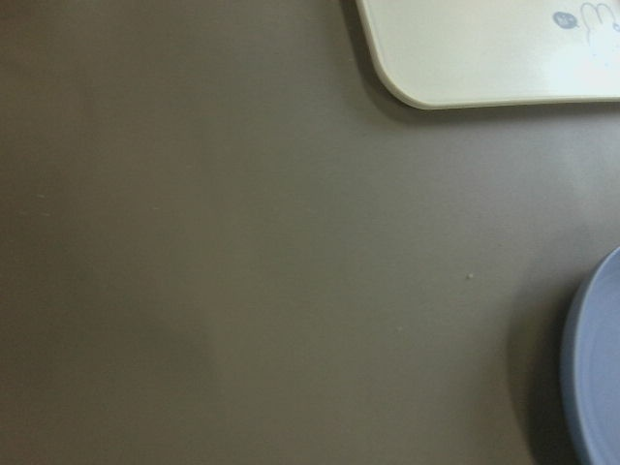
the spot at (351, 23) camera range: 11.7 inches.
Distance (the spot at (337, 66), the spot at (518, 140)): 5.7 inches.
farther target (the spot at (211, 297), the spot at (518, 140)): The spot at (518, 140).
